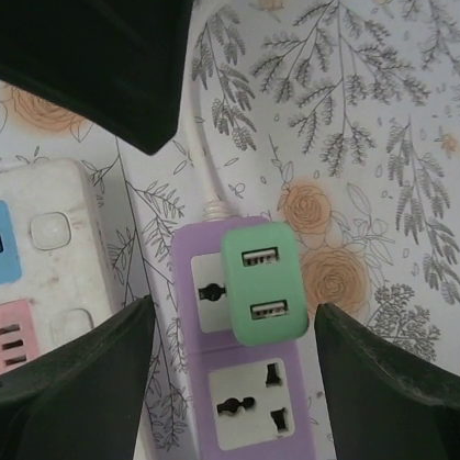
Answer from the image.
Prompt: If someone pokes the left side of the white power strip from the camera's perspective, does it slide closer or farther with respect to the teal plug?
[A] closer
[B] farther
Response: A

Prompt: Which direction, left or right, would a camera pan that heads toward the white power strip?
[A] left
[B] right
Response: A

